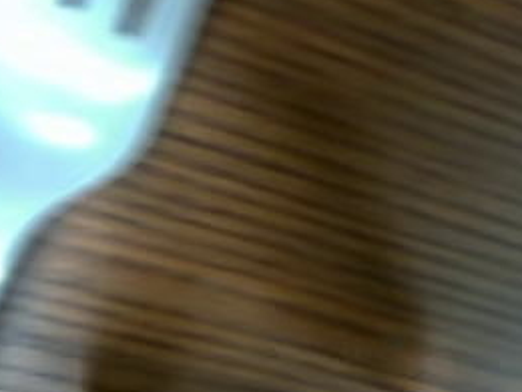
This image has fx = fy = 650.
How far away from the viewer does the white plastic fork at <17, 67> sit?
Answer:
Estimated at 7.9 cm.
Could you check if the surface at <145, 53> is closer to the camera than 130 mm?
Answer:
yes
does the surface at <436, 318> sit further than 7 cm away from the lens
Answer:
yes
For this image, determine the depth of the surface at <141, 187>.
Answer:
Depth: 8.8 cm.
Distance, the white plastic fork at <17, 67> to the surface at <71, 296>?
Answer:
Close to 3.3 cm.
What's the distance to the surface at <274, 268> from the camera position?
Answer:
Looks like 9.3 cm.
